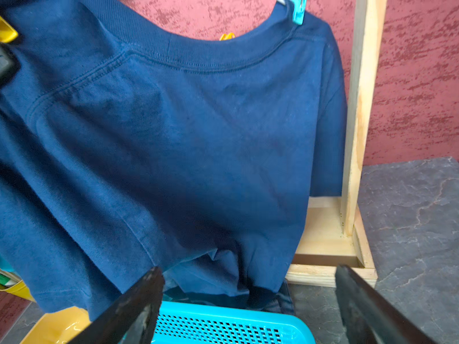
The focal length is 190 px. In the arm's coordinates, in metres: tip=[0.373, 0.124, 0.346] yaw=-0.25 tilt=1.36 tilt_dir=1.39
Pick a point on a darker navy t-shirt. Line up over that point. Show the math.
Darker navy t-shirt: pixel (159, 146)
Where the gripper would land: below the image
Gap right in the image ~ -0.126 m
Gap up in the image ~ 0.174 m
Image right, in the arm's axes = (cos(yaw), sin(yaw)) = (cos(-0.25), sin(-0.25)) = (0.969, -0.247)
Image up, in the arm's axes = (-sin(yaw), cos(yaw)) = (0.247, 0.969)
Move = gap right * image right + gap up * image up = -0.126 * (0.969, -0.247) + 0.174 * (0.247, 0.969) = (-0.079, 0.200) m
Goal = tip + move = (0.373, 0.124) + (-0.079, 0.200) = (0.294, 0.324) m
Length of the move = sqrt((-0.079)**2 + 0.200**2) = 0.215 m
Already lined up (within 0.02 m)? 0.215 >= 0.02, so no
